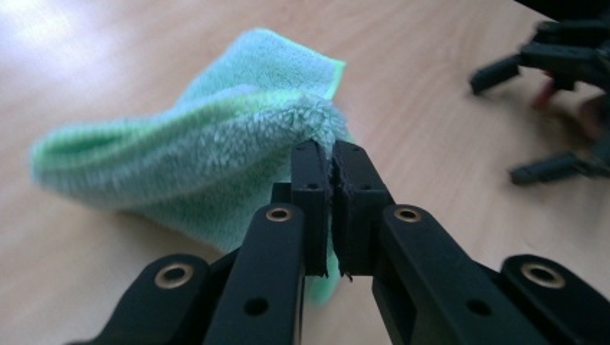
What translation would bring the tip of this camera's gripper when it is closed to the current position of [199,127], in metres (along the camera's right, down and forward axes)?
(-0.048, -0.014, 0.020)

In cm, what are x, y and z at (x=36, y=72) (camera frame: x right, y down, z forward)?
(-19.5, -7.3, 22.5)

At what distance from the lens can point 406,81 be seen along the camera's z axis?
28.6 cm

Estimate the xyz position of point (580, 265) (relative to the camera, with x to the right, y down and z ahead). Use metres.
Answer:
(0.191, 0.064, 0.215)

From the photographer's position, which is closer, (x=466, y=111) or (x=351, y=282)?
(x=351, y=282)

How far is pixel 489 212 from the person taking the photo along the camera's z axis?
0.23m

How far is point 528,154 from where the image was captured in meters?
0.26

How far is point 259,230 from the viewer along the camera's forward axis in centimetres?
7.1

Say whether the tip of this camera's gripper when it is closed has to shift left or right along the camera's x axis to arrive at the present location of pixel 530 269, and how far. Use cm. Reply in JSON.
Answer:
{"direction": "right", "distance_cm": 4.0}

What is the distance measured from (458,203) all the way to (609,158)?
0.319 feet

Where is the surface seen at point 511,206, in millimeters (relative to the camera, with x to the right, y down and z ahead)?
(154, 25, 232)

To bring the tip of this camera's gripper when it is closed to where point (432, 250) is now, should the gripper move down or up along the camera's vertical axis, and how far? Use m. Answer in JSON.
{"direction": "down", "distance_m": 0.021}

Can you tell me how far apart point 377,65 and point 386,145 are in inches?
3.68

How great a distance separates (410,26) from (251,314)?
0.36 m

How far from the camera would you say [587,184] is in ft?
0.84

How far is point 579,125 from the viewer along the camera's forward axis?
0.29 meters

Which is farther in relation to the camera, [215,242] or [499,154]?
[499,154]

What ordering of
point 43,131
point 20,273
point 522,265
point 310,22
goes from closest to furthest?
1. point 522,265
2. point 20,273
3. point 43,131
4. point 310,22

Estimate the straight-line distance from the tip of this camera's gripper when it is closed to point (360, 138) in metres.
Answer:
0.14

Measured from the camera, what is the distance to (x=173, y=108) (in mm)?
227

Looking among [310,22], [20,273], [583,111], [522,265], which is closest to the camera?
[522,265]

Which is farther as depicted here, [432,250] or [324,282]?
[324,282]

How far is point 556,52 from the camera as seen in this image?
9.60 inches

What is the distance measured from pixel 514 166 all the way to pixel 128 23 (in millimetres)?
346

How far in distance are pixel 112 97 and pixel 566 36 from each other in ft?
1.18

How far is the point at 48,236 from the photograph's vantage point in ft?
0.56

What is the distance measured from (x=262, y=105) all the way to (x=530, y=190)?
228 millimetres
